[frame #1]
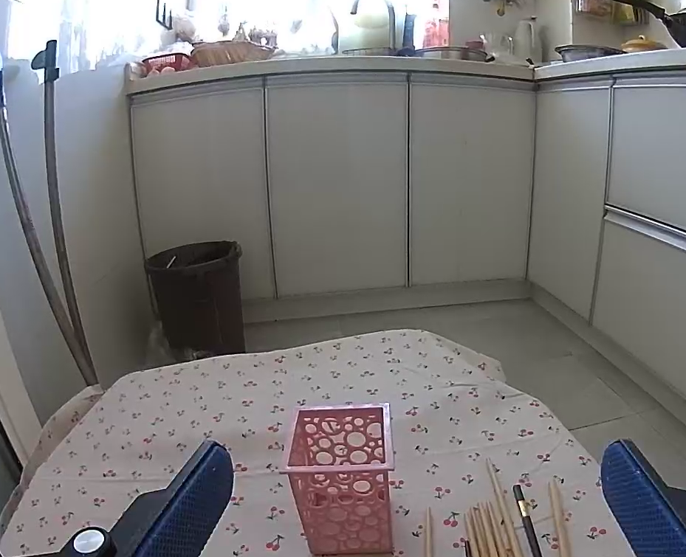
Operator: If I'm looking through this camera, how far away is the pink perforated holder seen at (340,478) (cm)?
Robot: Approximately 28.7 centimeters.
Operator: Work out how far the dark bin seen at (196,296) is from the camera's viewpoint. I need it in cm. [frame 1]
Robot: Approximately 105.9 centimeters.
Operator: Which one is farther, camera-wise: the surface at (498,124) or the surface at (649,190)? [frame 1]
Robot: The surface at (498,124).
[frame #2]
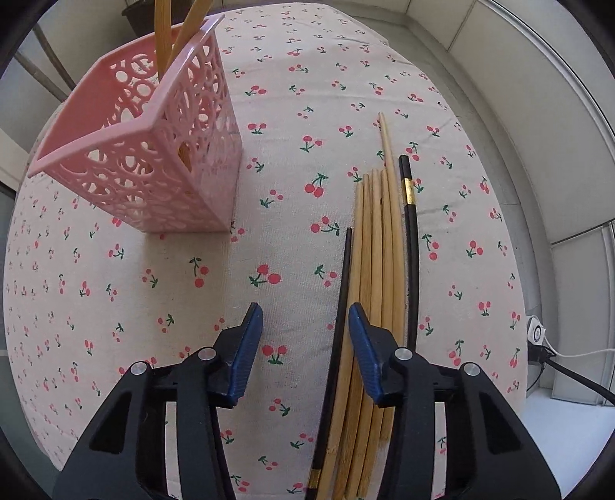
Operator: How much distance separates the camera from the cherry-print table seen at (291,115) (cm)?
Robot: Approximately 16.4 centimeters.
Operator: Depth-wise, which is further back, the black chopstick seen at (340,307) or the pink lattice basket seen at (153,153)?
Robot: The black chopstick.
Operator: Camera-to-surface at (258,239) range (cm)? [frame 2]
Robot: Approximately 14.1 centimeters.
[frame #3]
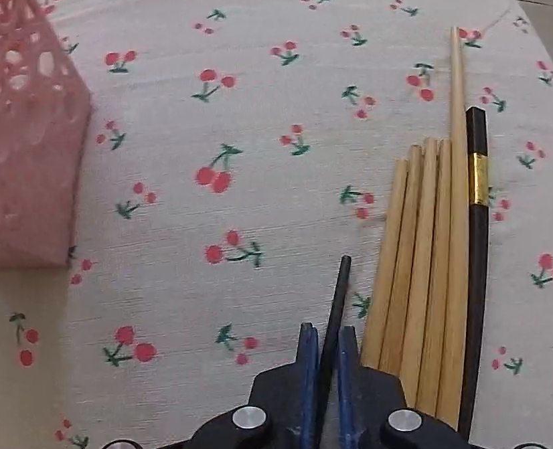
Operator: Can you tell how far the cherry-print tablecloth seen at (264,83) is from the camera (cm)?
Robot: Approximately 15.0 centimeters.
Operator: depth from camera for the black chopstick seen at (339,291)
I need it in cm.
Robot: Approximately 12.9 centimeters.
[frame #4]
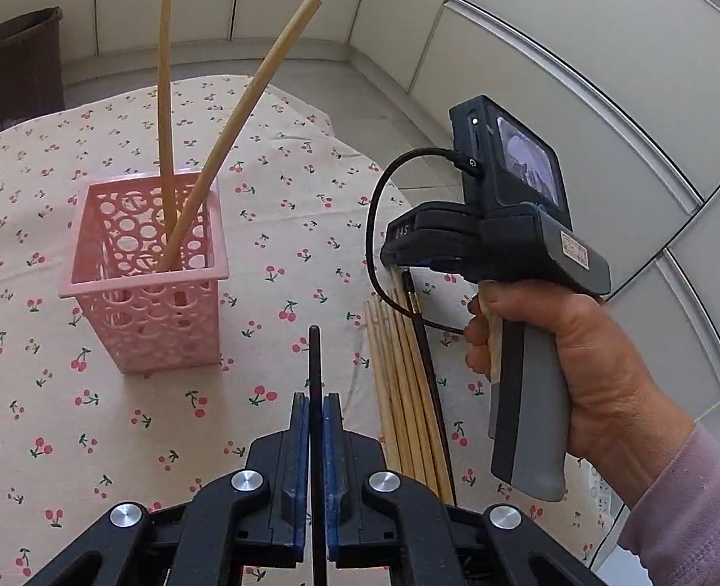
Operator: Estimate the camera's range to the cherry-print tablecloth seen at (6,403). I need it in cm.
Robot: Approximately 16.7 centimeters.
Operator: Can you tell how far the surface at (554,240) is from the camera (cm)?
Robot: Approximately 15.2 centimeters.
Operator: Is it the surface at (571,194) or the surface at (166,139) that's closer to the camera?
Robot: The surface at (166,139).
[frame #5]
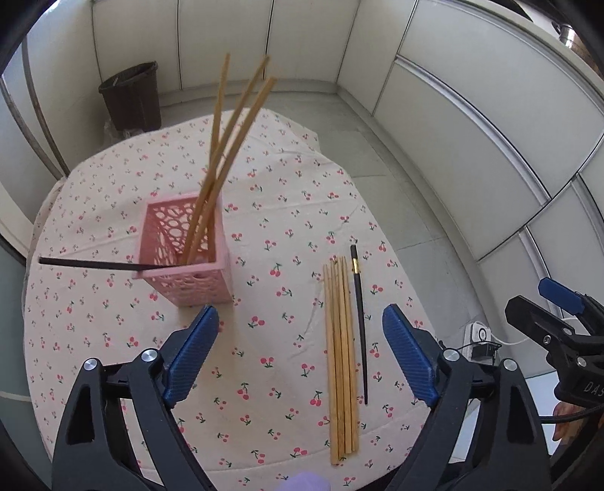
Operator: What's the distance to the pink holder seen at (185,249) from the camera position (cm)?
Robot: Approximately 20.3 centimeters.
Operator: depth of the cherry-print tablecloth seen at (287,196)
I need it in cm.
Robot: Approximately 33.4 centimeters.
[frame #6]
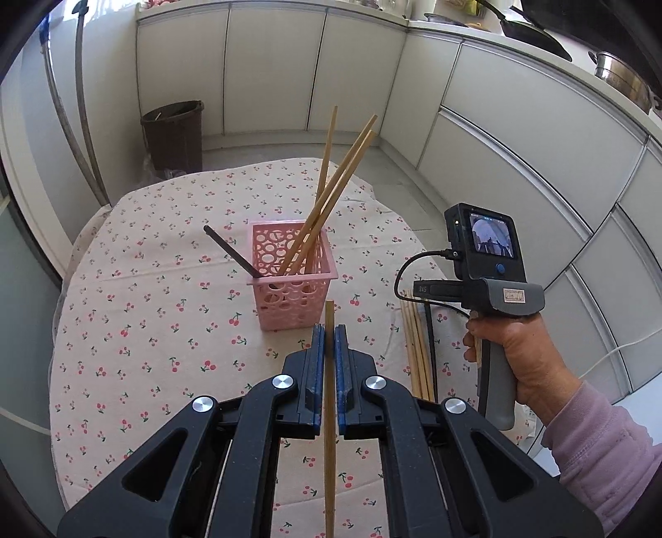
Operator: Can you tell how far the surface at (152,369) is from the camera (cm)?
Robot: Approximately 22.1 centimeters.
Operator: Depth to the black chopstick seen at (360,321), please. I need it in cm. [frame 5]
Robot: Approximately 25.8 centimeters.
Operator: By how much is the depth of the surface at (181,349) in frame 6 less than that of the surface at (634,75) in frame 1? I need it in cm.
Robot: 54.3 centimeters.
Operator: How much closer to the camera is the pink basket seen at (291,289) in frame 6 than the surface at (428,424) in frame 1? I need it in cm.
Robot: 24.1 centimeters.
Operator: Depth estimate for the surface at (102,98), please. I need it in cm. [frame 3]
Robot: Approximately 14.8 centimeters.
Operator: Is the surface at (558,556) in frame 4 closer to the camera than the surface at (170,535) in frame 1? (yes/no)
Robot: Yes.
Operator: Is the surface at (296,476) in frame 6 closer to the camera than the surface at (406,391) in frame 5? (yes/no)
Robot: Yes.
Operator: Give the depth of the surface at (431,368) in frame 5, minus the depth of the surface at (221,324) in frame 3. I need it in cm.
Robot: -6.1 centimeters.
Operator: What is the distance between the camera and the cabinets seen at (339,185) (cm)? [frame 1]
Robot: Approximately 129.6 centimeters.
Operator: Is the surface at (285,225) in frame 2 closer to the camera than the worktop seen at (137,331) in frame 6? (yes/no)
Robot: Yes.
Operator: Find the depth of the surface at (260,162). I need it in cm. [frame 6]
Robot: Approximately 103.8 centimeters.
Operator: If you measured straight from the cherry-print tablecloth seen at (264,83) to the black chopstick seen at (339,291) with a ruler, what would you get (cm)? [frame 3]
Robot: Approximately 8.1 centimeters.
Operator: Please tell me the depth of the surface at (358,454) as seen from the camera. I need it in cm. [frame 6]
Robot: Approximately 20.8 centimeters.
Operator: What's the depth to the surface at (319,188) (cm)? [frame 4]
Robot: Approximately 36.3 centimeters.
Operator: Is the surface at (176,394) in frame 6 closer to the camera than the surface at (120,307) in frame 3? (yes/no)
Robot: No.
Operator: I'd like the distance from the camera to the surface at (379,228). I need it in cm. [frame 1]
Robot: Approximately 134.8 centimeters.
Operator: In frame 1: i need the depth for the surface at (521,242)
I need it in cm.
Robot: Approximately 140.1 centimeters.
